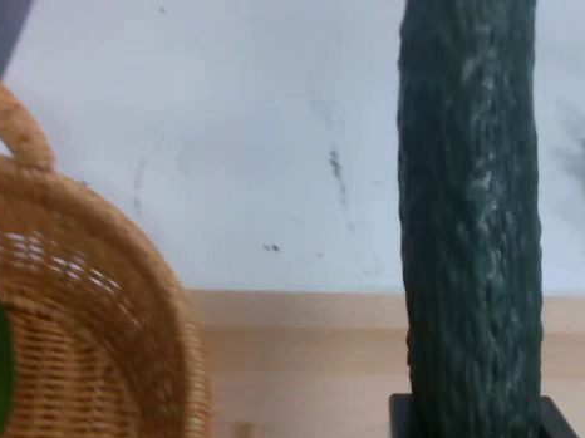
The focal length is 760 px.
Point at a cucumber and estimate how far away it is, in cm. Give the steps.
Location: (471, 288)
Endpoints: (403, 269), (541, 265)
Apparent size = sqrt((541 - 403)^2 + (269 - 265)^2) = 138 px
True size: about 2.8 cm
Distance = focal length * true size / apparent size = 760 * 2.8 / 138 = 15.4 cm
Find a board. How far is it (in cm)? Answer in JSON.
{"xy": [294, 389], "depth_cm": 38.1}
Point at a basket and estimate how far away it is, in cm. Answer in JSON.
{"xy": [83, 416], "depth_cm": 35.9}
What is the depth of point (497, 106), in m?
0.145
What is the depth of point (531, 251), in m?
0.152
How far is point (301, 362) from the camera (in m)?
0.387
